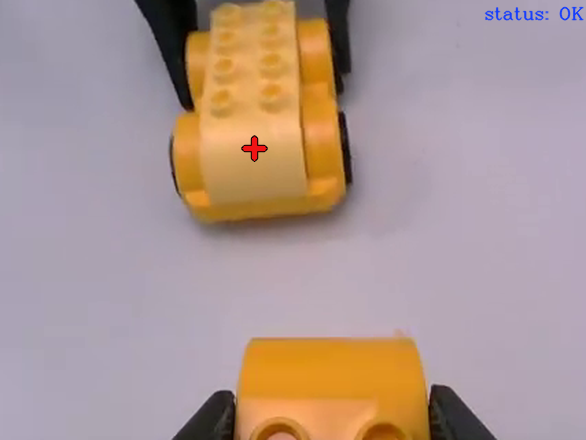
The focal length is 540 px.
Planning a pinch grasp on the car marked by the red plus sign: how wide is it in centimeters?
5.5 centimetres.
